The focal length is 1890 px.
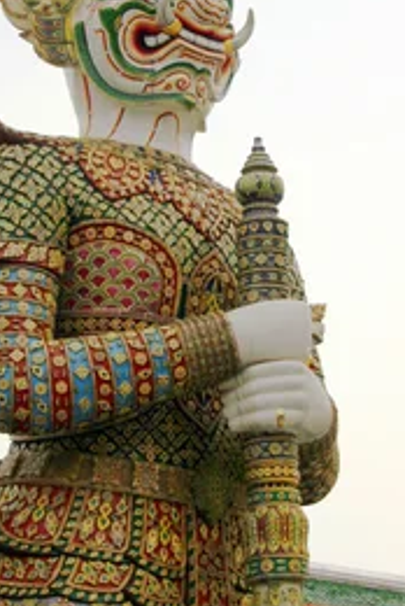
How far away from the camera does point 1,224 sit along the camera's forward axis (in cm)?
494

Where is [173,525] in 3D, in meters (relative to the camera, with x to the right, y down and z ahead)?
(-0.08, 0.57, 4.93)

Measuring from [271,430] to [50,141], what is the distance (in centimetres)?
103

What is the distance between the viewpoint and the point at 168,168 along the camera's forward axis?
17.5 feet

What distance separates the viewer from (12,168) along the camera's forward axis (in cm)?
505

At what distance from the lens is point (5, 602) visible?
4.77 m

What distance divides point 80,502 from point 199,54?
1.35 meters

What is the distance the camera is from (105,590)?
4.74 metres

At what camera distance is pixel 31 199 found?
499 centimetres

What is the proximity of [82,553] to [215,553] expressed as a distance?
43 cm

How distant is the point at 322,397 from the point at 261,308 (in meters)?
0.29

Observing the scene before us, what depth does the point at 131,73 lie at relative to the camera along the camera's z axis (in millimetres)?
5357

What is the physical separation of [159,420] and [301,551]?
0.53 metres

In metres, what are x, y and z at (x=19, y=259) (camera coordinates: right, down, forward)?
(-0.47, -0.11, 4.87)

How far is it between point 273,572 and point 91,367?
0.68m

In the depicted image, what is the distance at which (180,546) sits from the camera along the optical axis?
4.92 m

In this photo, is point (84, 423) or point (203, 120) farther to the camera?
point (203, 120)

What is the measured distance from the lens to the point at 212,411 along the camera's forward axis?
508cm

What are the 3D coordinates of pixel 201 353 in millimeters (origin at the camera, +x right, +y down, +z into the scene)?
(-3, 126, 4796)
